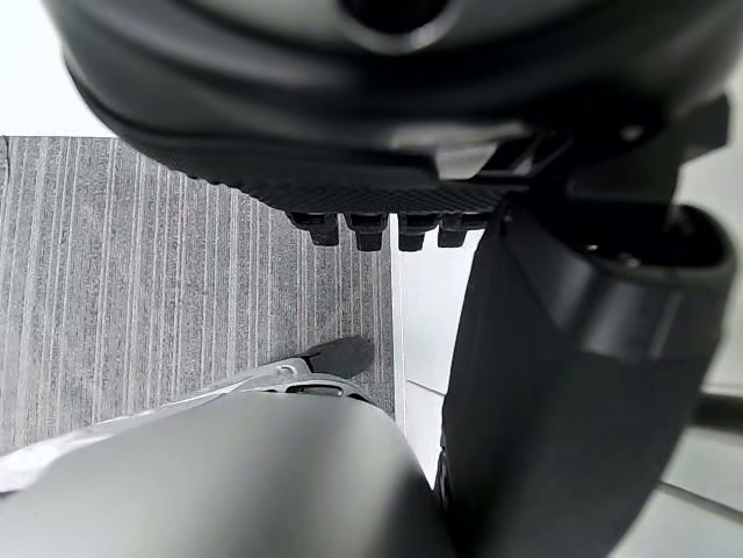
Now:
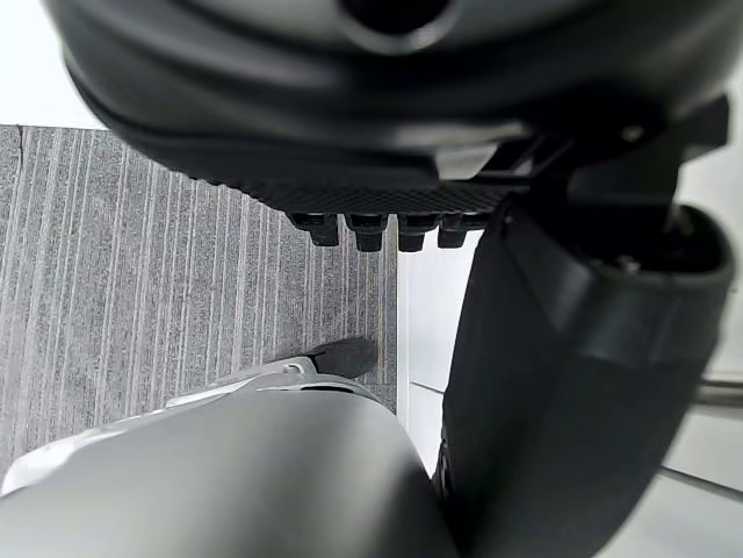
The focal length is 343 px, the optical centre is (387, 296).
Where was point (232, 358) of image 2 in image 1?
[227, 362]
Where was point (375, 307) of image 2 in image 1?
[370, 305]
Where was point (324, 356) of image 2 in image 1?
[319, 357]
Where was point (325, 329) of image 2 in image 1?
[320, 330]
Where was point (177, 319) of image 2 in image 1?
[169, 324]
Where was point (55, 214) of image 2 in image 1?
[44, 224]
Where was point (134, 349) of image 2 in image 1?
[128, 357]
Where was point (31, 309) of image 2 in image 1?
[24, 321]
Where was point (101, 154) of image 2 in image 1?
[88, 161]
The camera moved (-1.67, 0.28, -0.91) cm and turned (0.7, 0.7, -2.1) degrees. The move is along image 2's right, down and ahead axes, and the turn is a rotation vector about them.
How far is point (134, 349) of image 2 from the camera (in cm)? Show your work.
In image 1: (128, 357)
Lens distortion: small
Without the rotation = (128, 357) rotated by (-0.7, -0.7, 2.1) degrees = (119, 352)
Parallax in x = 119 − 134 = -15 px
Pixels from centre = 119 − 387 = -268 px
Depth = (focal length × move right − pixels from centre × move ahead) ÷ parallax = (343 × (-1.67) − (-268) × (-0.91)) ÷ (-15) = (-572.81 − 243.88) ÷ (-15) = -816.69 ÷ (-15) = 54.4 cm
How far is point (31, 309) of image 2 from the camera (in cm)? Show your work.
In image 1: (24, 321)
Lens distortion: too large to triangulate
Depth by eye ≈ 52.1 cm
